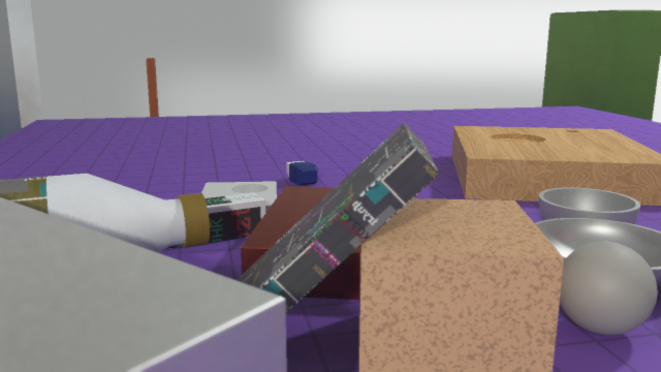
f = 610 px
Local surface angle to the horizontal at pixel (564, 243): 40 deg
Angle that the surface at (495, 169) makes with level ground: 90 deg
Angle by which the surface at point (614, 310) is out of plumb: 4 deg
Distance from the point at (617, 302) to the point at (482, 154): 0.270 metres
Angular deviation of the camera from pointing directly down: 76 deg
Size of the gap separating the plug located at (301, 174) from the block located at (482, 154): 0.131 metres
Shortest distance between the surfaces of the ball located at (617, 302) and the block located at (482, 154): 0.208 metres
